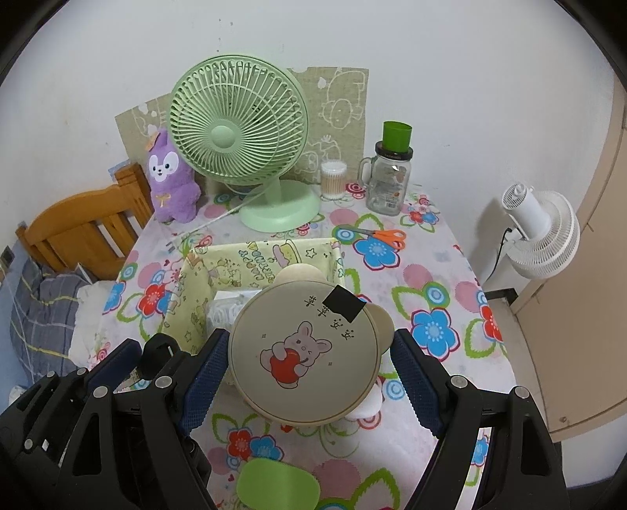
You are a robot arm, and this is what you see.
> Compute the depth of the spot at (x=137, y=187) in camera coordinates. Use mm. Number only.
475
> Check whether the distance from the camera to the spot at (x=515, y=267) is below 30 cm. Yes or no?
No.
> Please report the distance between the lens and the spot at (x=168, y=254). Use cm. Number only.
43.2
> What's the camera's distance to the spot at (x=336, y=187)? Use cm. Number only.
49.3
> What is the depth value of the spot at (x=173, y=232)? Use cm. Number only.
47.4
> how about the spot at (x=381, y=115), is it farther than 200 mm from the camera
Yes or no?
Yes.
